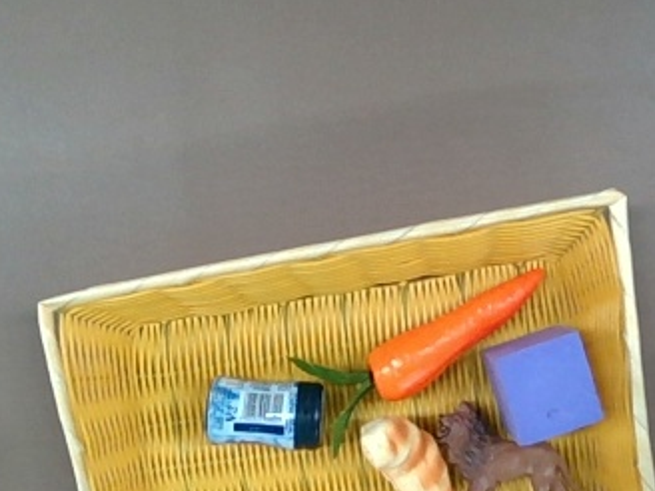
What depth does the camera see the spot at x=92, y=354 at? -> 53.5 cm
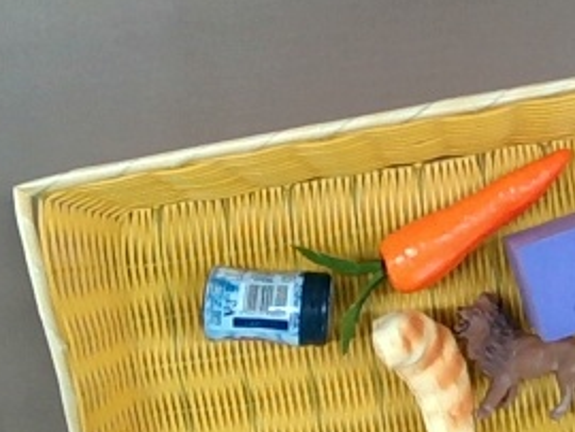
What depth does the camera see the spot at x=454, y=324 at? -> 54.2 cm
